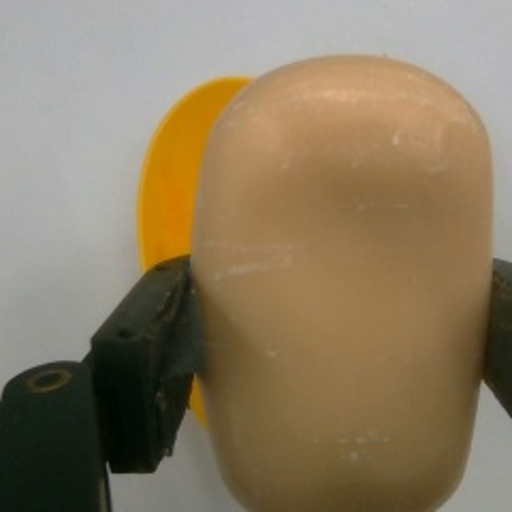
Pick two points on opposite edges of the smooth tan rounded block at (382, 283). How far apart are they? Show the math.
Real span ≈ 5.3 cm
Endpoints: (197, 283), (489, 283)
Apparent span = 489 − 197 = 292 px
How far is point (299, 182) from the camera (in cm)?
7.4
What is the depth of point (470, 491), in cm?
16.6
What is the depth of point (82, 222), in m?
0.185
